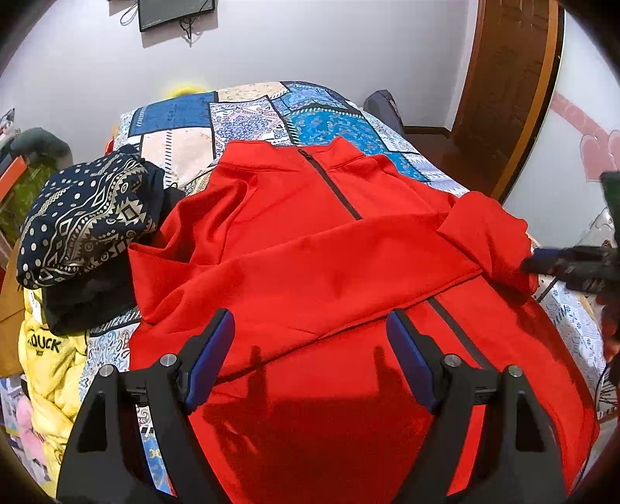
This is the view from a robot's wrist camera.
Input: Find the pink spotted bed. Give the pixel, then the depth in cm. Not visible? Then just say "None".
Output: None
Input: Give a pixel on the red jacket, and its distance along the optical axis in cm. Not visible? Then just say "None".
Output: (310, 247), 22 cm
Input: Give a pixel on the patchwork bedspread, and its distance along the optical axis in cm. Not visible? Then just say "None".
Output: (248, 116), 51 cm
